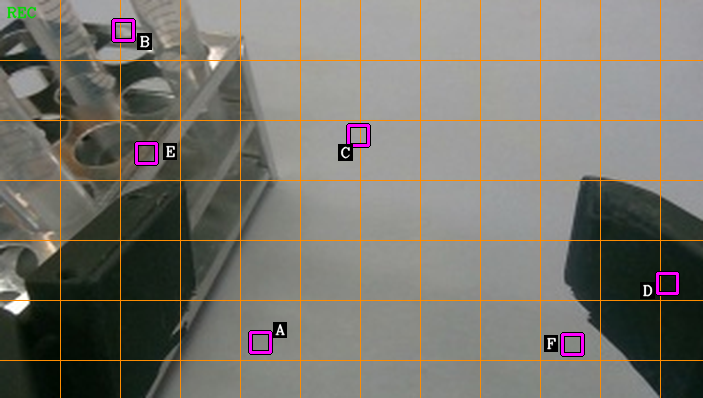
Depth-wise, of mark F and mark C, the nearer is mark F.
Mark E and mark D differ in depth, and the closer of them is mark D.
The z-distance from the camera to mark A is 7 in.
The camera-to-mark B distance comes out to 7 in.
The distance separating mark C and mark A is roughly 5 in.
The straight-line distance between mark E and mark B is 3 in.
